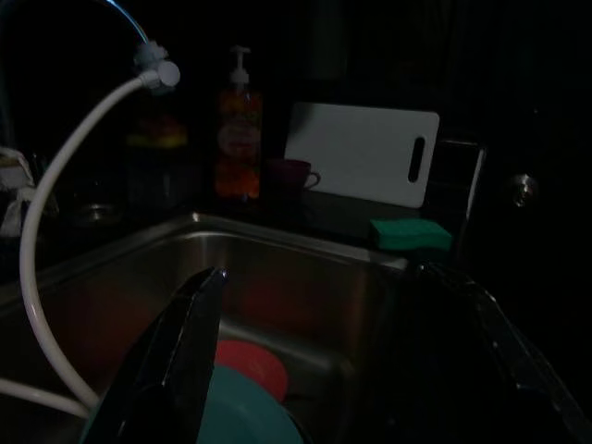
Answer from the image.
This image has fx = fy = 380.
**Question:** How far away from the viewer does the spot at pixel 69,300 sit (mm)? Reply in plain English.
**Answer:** The spot at pixel 69,300 is at a depth of 446 mm.

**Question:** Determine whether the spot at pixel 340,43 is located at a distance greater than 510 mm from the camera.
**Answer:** Yes

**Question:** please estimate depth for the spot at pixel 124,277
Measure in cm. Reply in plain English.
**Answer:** From the viewpoint of this photo, the spot at pixel 124,277 is 51.8 cm away.

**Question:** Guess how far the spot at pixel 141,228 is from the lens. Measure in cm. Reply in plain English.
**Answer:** In this image, the depth of the spot at pixel 141,228 is roughly 57.1 cm.

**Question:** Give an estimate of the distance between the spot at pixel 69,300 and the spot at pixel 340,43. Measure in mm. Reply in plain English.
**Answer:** A straight line from the spot at pixel 69,300 to the spot at pixel 340,43 would be 655 mm long.

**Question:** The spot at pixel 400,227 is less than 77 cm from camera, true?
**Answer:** Yes

